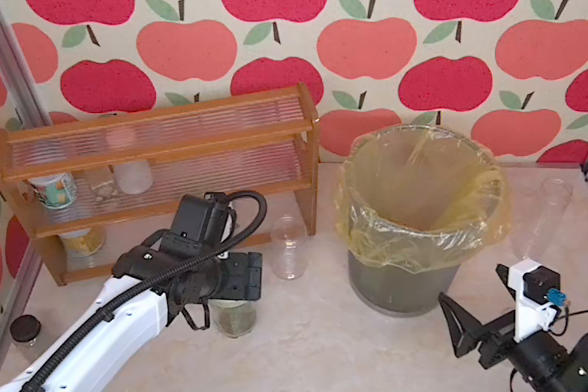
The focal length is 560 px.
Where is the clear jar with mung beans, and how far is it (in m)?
(288, 232), 0.993 m
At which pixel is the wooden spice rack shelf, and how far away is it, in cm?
(64, 184), 93.0 cm
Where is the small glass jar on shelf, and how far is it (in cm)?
(107, 196), 96.4 cm
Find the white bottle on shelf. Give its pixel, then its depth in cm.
(133, 176), 97.1 cm
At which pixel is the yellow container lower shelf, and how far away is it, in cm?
(86, 241), 103.4 cm
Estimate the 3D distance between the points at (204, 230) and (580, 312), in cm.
43.1
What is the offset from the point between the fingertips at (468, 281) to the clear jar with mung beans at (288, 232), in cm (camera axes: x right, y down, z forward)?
-23.9, -5.8, 25.8
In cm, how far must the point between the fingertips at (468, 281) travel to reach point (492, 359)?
10.7
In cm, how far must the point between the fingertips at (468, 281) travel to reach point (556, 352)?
13.8
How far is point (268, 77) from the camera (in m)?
1.105
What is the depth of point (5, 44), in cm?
101.1
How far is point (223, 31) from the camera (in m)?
1.033
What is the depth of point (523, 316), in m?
0.632
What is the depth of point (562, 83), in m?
1.107
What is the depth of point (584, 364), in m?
0.553
